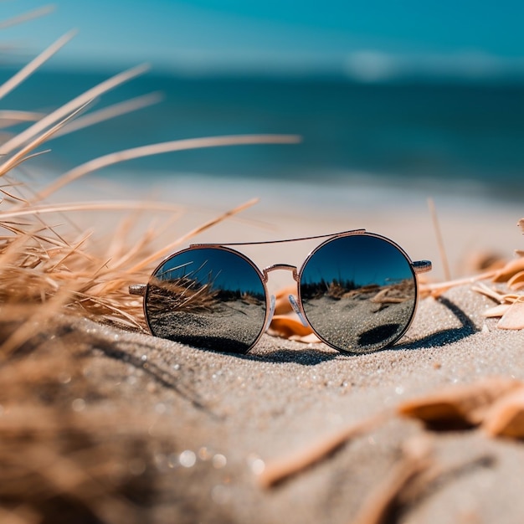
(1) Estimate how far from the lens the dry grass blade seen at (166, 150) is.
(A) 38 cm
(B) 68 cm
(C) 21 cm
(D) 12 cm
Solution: A
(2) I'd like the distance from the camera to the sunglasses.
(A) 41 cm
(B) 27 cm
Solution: A
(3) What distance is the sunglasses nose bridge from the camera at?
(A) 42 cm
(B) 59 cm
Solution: A
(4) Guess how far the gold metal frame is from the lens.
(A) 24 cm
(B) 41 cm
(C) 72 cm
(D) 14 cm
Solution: B
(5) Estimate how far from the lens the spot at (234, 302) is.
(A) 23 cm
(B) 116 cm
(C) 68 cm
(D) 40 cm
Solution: D
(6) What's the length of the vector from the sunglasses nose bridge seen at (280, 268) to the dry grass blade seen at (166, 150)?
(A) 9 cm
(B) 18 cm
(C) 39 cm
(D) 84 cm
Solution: A
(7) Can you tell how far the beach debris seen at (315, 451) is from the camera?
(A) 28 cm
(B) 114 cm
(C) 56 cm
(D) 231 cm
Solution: A
